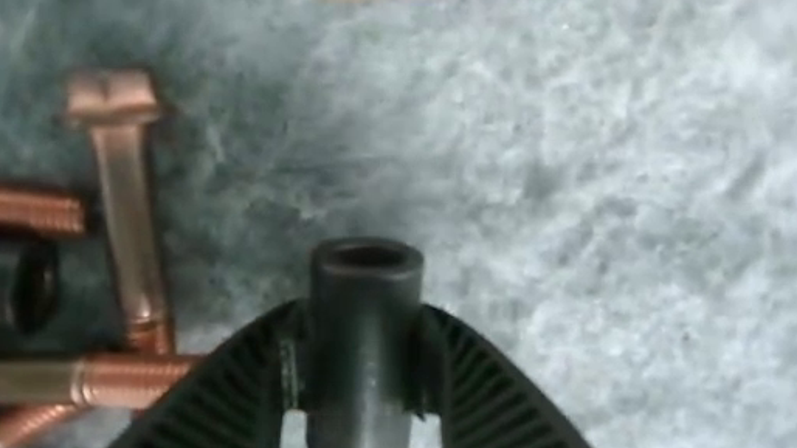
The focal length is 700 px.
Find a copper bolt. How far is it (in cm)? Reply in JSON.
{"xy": [112, 103], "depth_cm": 11.8}
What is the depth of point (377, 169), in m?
0.131
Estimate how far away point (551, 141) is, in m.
0.129
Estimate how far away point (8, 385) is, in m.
0.126
